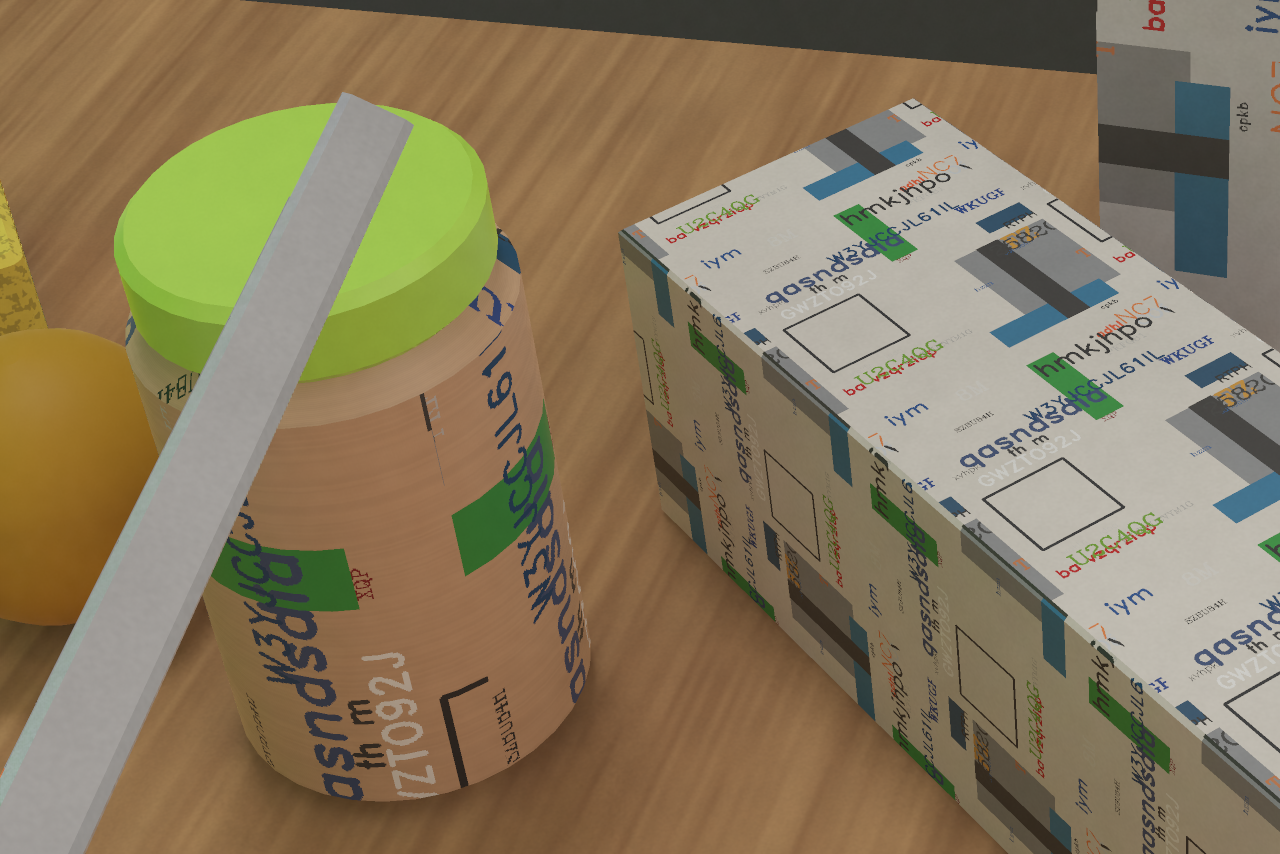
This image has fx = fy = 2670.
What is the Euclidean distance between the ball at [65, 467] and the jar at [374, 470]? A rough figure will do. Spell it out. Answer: nine centimetres
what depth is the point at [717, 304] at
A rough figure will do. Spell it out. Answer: forty-six centimetres
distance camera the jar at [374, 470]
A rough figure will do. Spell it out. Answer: forty-two centimetres
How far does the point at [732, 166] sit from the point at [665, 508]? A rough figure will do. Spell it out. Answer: twelve centimetres
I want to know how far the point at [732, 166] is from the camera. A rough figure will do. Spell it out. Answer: sixty-one centimetres
